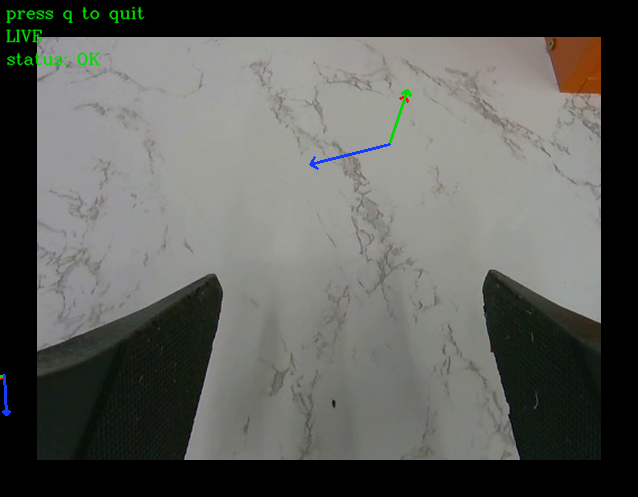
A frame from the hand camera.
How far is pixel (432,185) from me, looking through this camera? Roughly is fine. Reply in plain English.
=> About 24 cm.
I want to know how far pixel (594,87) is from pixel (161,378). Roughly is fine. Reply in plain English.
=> Close to 29 cm.
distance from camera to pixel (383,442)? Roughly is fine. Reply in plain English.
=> The camera is 19 cm from pixel (383,442).
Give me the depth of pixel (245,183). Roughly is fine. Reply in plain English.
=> That's 25 cm.
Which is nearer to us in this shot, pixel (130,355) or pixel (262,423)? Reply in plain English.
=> Closer: pixel (130,355)
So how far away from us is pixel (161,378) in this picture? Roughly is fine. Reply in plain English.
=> Roughly 11 cm.
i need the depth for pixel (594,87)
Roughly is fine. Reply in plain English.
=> I'd say 26 cm.
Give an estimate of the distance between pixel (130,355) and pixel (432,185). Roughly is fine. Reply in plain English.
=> Looks like 18 cm.
